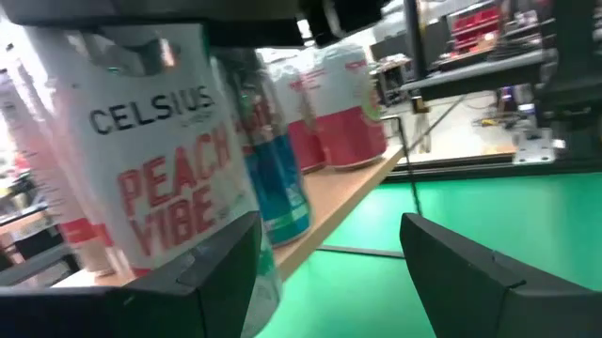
> What lateral direction should the gripper take to approach the pink-labelled can seen at column 341, row 93?
Right.
> Would the gripper's fingertips need to travel 5 in or less in a straight line to reach the silver-and-blue beverage can seen at column 277, row 177? Return a boolean.
True
> On the screen, to get to the pink-labelled can seen at column 341, row 93, which vertical direction does the silver-and-blue beverage can seen at column 277, row 177 need to take?
Up.
> Does moving the pink-labelled can seen at column 341, row 93 to where the silver-and-blue beverage can seen at column 277, row 177 is mean moving it farther from the camera or closer to the camera?
Closer.
